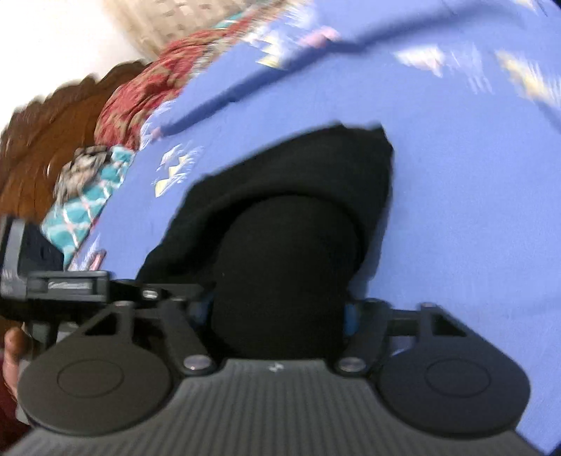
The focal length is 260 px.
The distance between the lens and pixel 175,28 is 102 cm.
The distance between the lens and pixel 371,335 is 7 cm.
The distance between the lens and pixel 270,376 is 5 cm.
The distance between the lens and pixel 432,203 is 18 cm.
